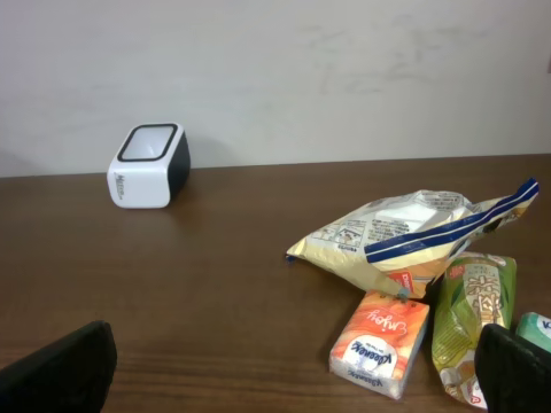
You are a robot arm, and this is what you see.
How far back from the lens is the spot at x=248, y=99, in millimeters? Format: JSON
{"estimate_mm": 592}
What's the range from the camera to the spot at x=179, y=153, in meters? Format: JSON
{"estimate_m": 0.570}
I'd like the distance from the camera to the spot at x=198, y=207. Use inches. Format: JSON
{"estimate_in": 21.0}
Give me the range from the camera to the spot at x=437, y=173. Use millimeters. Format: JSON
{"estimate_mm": 554}
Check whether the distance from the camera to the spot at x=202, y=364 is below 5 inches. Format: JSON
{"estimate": false}
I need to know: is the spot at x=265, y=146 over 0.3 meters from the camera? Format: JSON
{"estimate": true}
